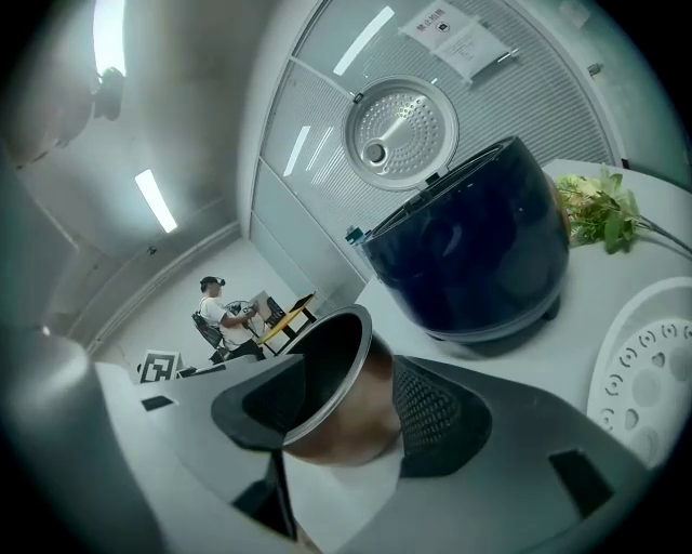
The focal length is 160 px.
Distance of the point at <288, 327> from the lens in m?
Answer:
1.86 metres
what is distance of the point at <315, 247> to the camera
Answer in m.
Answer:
1.99 metres
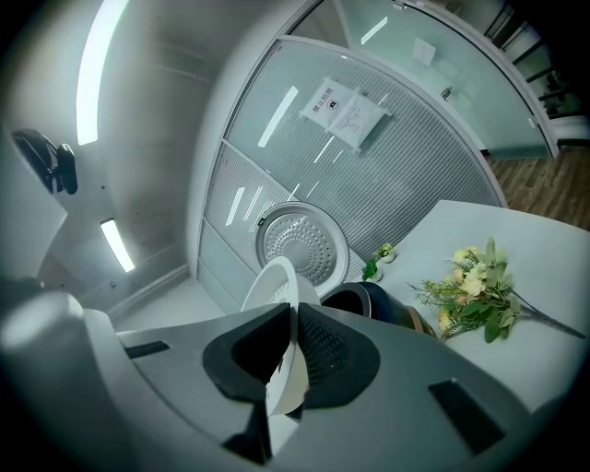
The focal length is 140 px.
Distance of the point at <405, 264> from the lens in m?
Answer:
0.46 metres
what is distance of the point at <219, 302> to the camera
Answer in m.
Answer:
2.77 metres
